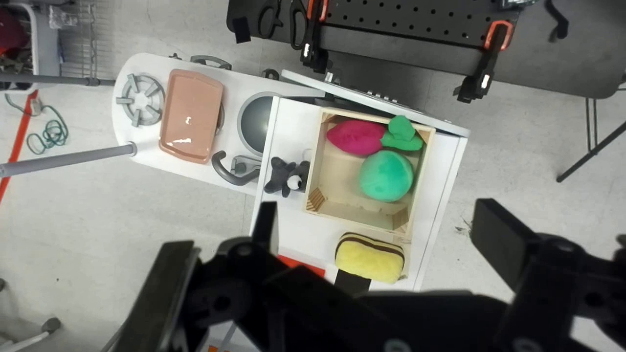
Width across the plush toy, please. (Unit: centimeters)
About 5.4 cm
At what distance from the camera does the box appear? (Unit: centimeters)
About 49.7 cm
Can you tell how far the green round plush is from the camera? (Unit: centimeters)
About 41.4 cm
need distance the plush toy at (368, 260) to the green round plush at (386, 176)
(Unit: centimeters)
About 11.7 cm
